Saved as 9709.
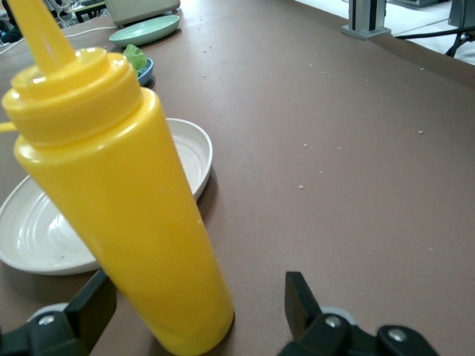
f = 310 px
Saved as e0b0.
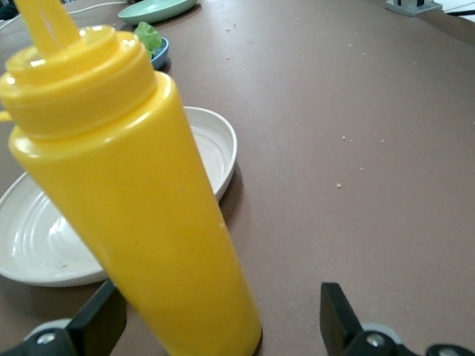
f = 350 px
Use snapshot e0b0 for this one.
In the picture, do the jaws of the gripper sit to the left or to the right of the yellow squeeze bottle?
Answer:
right
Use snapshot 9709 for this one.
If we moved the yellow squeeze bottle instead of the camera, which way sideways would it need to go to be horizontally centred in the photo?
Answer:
right
